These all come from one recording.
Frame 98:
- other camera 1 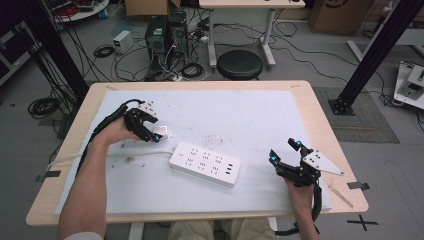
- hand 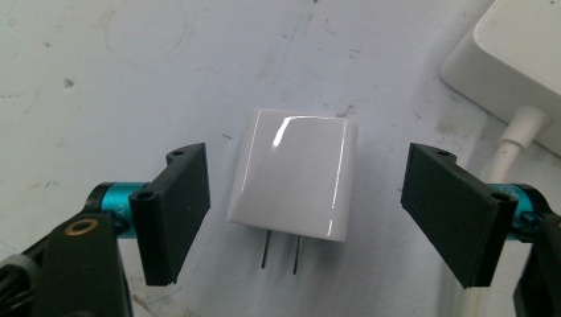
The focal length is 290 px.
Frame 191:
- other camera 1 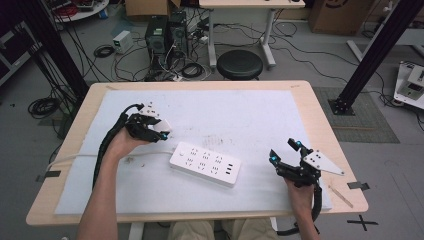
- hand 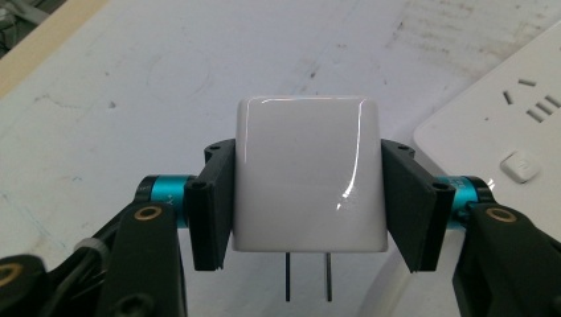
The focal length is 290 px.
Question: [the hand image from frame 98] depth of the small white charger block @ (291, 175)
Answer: 11.1 cm

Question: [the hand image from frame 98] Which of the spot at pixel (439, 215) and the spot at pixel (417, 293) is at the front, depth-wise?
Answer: the spot at pixel (439, 215)

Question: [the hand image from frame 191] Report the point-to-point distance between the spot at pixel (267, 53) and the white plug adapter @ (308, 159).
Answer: 15.4 cm

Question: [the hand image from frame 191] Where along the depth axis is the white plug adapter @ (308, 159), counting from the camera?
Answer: 8.1 cm

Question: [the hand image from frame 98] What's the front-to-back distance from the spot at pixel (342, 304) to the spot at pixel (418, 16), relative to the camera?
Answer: 3.1 cm

